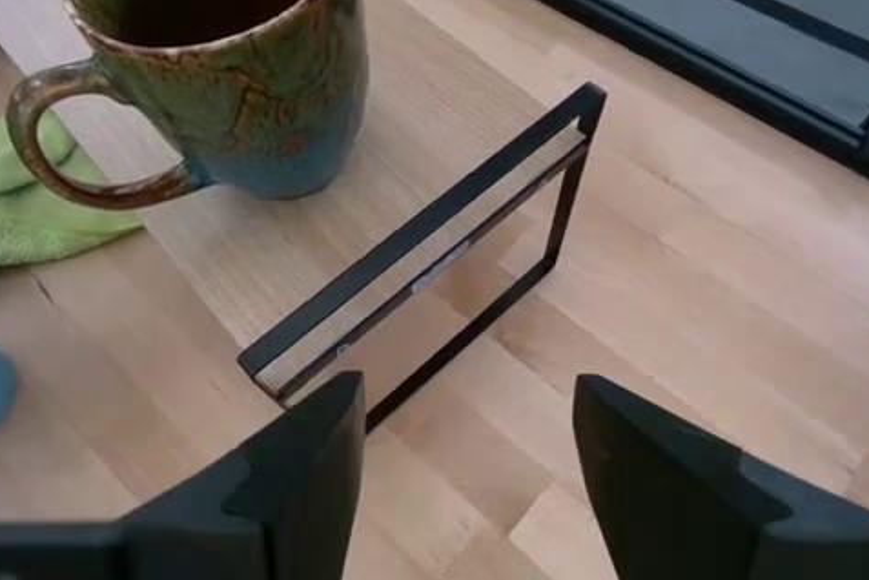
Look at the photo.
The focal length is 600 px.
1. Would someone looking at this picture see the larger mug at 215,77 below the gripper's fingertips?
no
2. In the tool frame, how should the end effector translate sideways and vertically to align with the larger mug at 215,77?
left: 3.1 inches; up: 2.2 inches
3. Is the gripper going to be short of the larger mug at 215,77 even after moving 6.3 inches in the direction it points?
no
